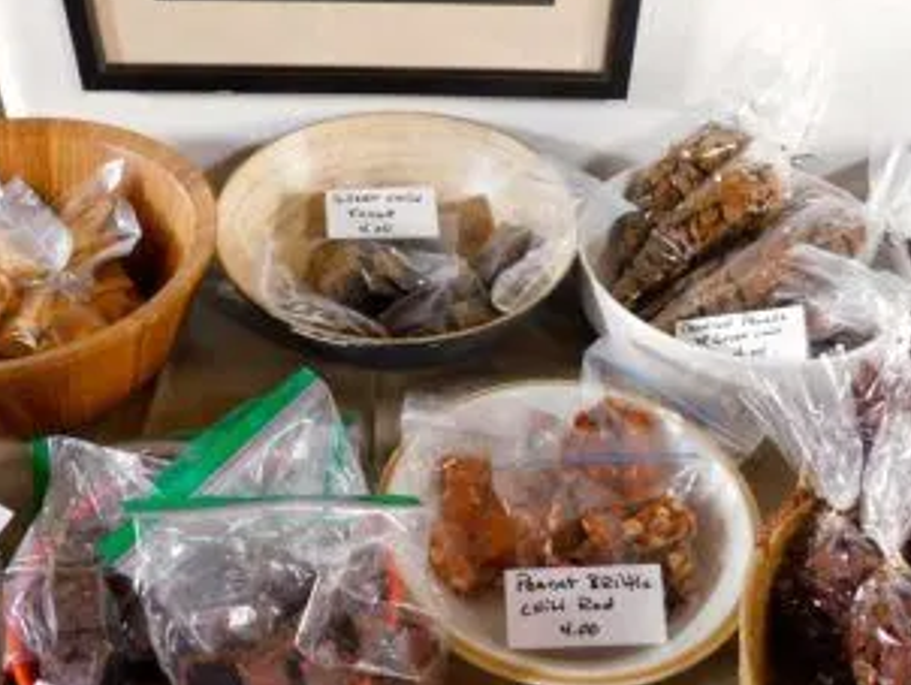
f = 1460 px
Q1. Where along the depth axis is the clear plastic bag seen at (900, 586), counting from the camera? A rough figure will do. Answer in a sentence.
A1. The clear plastic bag seen at (900, 586) sits 74 centimetres from the camera.

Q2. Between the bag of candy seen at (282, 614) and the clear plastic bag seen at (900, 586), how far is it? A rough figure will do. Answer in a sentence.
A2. The bag of candy seen at (282, 614) lies at a distance from the clear plastic bag seen at (900, 586) of about 32 centimetres.

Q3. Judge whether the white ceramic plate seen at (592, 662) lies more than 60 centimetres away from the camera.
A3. yes

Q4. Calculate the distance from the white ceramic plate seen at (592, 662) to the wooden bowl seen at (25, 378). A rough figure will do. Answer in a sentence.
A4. The Euclidean distance from the white ceramic plate seen at (592, 662) to the wooden bowl seen at (25, 378) measures 36 centimetres.

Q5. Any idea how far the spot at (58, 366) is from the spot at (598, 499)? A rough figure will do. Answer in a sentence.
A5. The distance of the spot at (58, 366) from the spot at (598, 499) is about 32 centimetres.

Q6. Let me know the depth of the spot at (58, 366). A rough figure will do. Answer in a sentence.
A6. The spot at (58, 366) has a depth from the camera of 83 centimetres.

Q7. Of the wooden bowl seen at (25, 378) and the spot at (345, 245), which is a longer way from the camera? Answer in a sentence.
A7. Of the wooden bowl seen at (25, 378) and the spot at (345, 245), the one farther from the camera is the spot at (345, 245).

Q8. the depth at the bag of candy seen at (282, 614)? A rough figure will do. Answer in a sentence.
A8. Relative to the camera, the bag of candy seen at (282, 614) sits at a depth of 79 centimetres.

